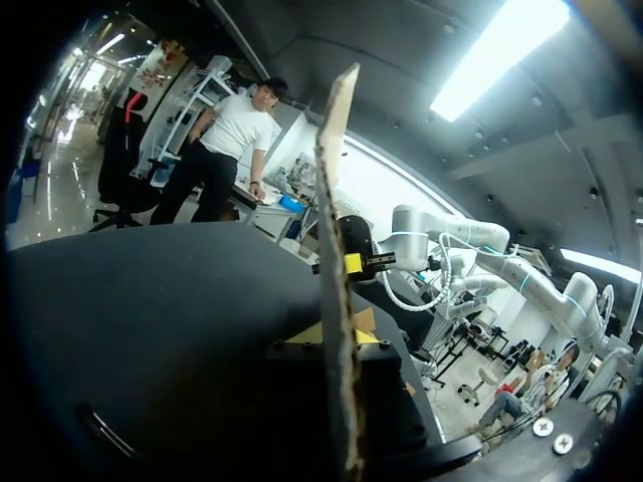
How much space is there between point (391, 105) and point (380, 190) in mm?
1959

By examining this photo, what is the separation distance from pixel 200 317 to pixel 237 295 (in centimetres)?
10.7

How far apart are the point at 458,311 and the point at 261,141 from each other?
7.052ft

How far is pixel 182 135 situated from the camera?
184.5 centimetres

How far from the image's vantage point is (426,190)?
4380 mm

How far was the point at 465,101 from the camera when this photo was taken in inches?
49.47

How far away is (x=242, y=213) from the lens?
205.5 cm

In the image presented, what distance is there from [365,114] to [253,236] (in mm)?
4630

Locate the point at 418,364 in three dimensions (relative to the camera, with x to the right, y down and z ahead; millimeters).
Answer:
(734, 976, 1483)

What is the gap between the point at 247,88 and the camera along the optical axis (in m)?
2.528

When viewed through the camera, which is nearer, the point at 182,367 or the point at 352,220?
the point at 182,367

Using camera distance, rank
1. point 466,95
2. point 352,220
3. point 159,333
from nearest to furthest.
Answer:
1. point 159,333
2. point 352,220
3. point 466,95

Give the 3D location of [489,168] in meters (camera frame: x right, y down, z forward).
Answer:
(2.553, -1.295, 2.518)

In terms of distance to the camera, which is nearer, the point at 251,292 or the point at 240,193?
the point at 251,292

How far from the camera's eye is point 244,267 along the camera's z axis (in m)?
0.461

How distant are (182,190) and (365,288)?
1318mm

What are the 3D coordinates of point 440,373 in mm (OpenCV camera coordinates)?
(1182, 1351, 1774)

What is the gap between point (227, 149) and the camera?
3.968ft

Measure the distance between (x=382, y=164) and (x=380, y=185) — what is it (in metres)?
0.532

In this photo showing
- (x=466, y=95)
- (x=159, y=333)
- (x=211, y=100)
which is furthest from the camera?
(x=211, y=100)

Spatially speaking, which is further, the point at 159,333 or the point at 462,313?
the point at 462,313

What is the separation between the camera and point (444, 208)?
178.43 inches

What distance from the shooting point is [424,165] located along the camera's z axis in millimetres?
4130
